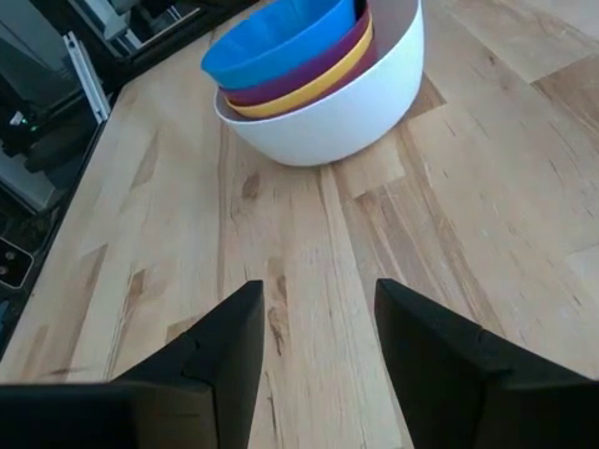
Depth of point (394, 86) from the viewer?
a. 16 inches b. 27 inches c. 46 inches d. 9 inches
d
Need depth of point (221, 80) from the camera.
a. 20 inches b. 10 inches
b
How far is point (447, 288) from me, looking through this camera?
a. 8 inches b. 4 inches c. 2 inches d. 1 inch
a
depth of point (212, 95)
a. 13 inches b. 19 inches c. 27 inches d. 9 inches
b
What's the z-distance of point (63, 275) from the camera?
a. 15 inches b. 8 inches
a
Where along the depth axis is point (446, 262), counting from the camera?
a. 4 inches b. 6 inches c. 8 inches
c
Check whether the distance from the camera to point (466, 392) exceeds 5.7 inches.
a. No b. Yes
a
